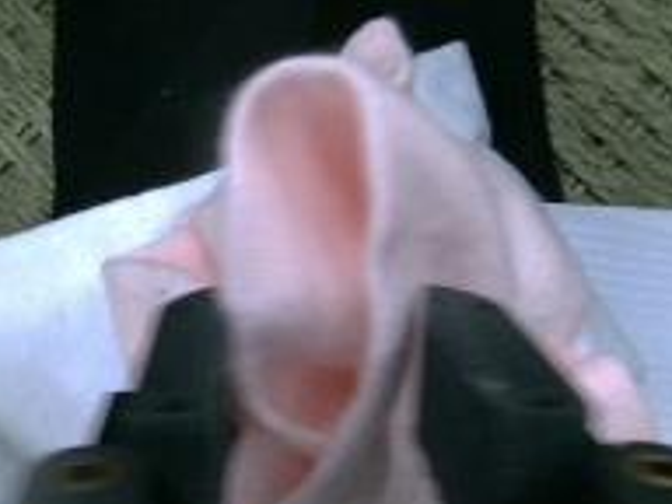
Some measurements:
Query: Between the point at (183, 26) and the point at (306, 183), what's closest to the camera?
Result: the point at (306, 183)
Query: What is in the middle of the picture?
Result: It is a folded piece of pale pink cloth.
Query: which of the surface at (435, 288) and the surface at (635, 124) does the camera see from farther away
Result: the surface at (635, 124)
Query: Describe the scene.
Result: A robot gripper with two black jaws is around a soft, folded piece of pink fabric. Under and behind it are white material and a black surface, with a woven, straw-coloured texture at the upper corners.
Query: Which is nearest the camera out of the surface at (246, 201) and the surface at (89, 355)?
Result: the surface at (246, 201)
